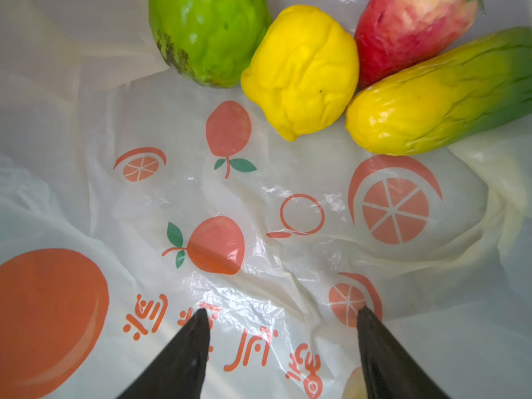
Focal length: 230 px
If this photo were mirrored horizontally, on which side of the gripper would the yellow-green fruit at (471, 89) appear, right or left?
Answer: left
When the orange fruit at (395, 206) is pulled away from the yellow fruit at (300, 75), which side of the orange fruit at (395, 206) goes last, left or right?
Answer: left
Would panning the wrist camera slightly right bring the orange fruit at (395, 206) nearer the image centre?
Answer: yes
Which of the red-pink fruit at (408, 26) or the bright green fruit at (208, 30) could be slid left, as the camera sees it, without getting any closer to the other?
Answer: the bright green fruit
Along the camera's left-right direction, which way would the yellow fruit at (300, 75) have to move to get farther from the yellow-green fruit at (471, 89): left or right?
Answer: left
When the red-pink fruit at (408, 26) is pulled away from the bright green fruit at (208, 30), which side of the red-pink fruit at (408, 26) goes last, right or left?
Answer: left
